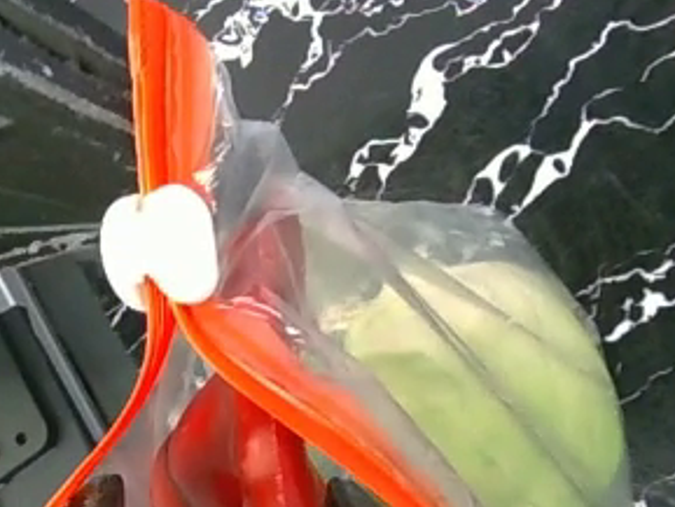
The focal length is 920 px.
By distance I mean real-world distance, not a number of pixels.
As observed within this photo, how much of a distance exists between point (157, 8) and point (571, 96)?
0.959 ft

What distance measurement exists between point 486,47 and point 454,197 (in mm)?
65

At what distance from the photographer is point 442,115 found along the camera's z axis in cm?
40.7

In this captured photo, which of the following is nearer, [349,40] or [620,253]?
[620,253]

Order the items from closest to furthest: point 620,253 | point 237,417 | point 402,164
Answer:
point 237,417 → point 620,253 → point 402,164

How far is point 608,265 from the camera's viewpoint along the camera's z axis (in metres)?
0.38

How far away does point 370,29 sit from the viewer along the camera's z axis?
42.3cm

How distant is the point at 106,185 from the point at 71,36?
0.072 ft

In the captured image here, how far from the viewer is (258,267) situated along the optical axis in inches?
5.40

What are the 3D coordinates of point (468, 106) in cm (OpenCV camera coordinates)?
(5.4, -6.0, 40.5)

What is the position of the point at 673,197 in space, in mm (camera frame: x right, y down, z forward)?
(129, -20, 377)

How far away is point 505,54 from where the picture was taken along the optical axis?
40.6cm

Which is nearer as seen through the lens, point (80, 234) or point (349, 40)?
point (80, 234)

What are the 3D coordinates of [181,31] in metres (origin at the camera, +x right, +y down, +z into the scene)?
(-0.022, -0.031, 0.132)

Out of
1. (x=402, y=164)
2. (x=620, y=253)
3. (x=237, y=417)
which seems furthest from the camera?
(x=402, y=164)

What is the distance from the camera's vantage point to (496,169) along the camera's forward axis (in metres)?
0.40

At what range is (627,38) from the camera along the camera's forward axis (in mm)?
395

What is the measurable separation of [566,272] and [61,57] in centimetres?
28.1

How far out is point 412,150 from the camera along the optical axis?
40.7 centimetres

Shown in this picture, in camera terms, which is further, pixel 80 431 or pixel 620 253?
pixel 80 431

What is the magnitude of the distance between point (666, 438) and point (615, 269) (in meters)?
0.07

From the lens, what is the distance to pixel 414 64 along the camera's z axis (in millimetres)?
415
